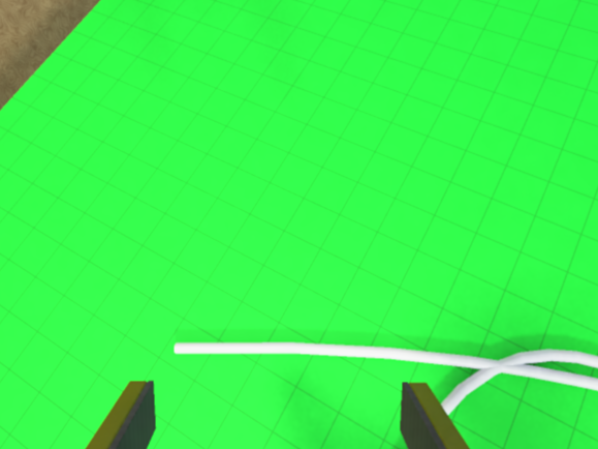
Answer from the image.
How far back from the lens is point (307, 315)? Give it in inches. 8.6 inches.
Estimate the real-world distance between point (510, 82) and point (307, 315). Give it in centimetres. 18.3 centimetres.
